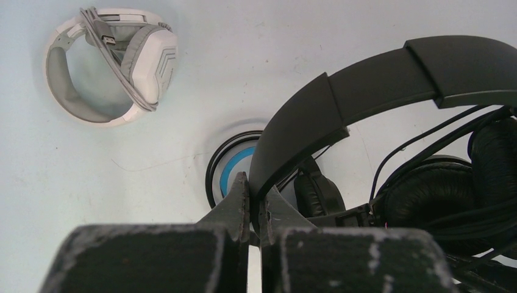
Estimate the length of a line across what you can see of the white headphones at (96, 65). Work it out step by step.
Real size ≈ 19.4 cm
Edge pixels: (45, 63), (172, 70)
Apparent size = sqrt((172 - 45)^2 + (70 - 63)^2) = 127 px
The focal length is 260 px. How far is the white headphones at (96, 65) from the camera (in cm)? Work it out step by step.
Distance from the camera = focal length * real size / apparent size = 260 * 19.4 / 127 = 39.7 cm
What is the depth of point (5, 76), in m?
0.441
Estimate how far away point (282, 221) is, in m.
0.080
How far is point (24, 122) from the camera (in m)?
0.436
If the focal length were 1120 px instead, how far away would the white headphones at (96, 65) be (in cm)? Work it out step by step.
Distance from the camera = focal length * real size / apparent size = 1120 * 19.4 / 127 = 171.1 cm
